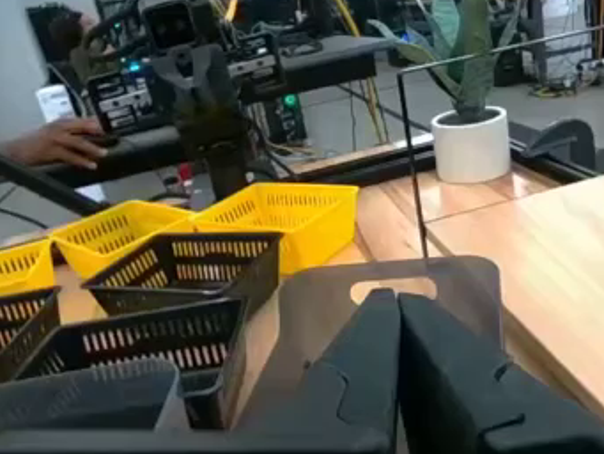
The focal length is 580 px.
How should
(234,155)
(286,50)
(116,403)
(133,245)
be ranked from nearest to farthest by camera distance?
(116,403)
(133,245)
(234,155)
(286,50)

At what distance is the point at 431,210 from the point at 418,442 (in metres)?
0.588

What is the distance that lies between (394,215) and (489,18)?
9.50 inches

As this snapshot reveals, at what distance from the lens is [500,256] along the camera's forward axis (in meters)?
0.437

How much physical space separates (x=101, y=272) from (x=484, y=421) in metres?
0.537

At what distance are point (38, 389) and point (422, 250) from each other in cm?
35.5

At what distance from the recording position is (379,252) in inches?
23.04

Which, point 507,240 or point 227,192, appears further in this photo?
point 227,192

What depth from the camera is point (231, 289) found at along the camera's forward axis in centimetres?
47.1

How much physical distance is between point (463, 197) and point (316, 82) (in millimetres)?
555

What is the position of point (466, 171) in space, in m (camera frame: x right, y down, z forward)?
(0.203, -0.069, 0.694)

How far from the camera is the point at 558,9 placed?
3.616 meters

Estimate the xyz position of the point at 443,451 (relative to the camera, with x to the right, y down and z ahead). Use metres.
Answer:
(0.018, 0.029, 0.073)

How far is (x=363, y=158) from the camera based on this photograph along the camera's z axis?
33.36 inches

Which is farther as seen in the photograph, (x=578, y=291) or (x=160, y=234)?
(x=160, y=234)

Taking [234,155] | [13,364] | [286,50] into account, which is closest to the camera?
[13,364]

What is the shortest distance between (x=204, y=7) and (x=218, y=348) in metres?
0.323

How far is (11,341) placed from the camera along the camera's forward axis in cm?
47.0

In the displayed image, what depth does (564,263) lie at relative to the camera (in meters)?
0.408

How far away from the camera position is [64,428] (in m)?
0.352

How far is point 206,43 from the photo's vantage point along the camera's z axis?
575 millimetres

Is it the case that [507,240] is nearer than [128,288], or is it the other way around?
[507,240]

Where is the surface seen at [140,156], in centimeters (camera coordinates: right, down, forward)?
(-31.1, -13.7, 114.4)
